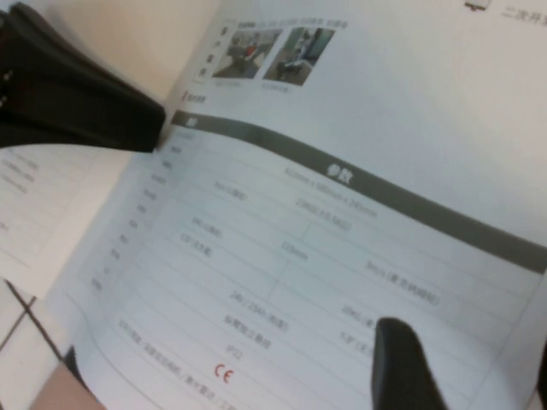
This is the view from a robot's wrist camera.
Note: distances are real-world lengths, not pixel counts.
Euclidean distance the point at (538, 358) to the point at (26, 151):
24.7cm
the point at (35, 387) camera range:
25.2cm
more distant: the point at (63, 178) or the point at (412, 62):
the point at (63, 178)
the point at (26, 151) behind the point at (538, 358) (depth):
12.1cm
